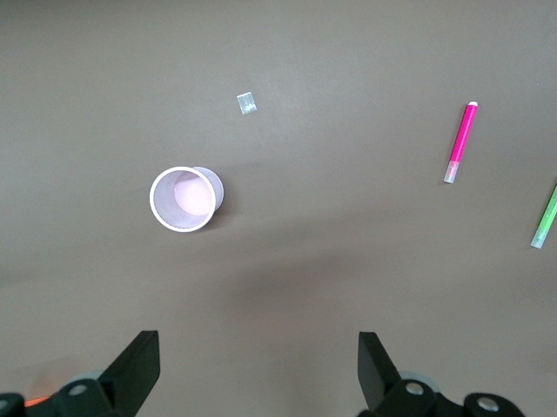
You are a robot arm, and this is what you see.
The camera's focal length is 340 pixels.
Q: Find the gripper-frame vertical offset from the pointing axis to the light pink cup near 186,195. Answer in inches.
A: up 2.2 in
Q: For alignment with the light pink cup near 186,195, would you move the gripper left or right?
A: left
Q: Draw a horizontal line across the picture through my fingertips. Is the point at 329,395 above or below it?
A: below
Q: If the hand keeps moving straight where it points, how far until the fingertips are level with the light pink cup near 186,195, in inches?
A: 15.3 in
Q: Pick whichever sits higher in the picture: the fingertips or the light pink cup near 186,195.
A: the light pink cup near 186,195
